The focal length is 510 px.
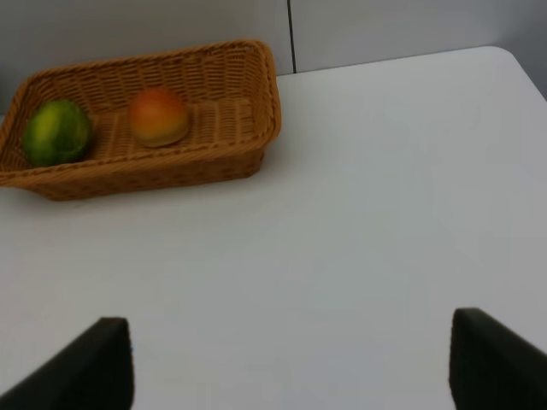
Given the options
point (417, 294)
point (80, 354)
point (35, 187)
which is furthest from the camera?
point (35, 187)

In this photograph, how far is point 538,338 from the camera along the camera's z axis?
1.255ft

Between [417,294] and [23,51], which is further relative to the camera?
[23,51]

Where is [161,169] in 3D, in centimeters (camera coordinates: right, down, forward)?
(-10.8, -3.8, 50.8)

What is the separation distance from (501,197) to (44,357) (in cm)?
42.3

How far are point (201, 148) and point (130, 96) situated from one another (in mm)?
189

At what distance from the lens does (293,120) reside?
60.2 cm

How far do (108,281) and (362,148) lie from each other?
0.955ft

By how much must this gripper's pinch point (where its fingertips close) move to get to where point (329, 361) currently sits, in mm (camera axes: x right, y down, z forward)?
(39, 85, 271)

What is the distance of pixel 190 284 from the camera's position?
0.457 metres

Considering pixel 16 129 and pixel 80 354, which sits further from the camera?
pixel 16 129

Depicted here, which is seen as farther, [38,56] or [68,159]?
[38,56]

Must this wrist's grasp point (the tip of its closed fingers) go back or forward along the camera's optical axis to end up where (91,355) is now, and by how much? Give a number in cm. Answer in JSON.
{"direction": "back", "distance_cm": 2.2}

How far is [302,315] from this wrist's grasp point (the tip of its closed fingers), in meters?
0.307

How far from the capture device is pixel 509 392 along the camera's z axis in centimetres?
9.2

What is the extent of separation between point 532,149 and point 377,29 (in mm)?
235

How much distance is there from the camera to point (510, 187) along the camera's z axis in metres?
0.489

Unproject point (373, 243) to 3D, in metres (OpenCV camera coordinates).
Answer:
(0.091, 0.031, 0.463)

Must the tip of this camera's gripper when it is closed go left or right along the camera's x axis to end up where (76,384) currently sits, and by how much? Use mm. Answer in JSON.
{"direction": "left", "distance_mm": 39}

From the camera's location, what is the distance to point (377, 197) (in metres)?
0.500

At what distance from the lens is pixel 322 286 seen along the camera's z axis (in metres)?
0.438

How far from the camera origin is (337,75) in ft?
2.145

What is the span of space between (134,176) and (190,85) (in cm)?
16.5

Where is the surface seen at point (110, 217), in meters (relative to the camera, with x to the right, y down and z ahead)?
(-0.165, 0.009, 0.528)

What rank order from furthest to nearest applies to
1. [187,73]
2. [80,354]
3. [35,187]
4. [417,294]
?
1. [187,73]
2. [35,187]
3. [417,294]
4. [80,354]

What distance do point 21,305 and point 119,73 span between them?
11.47 inches

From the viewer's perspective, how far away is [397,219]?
1.570 feet
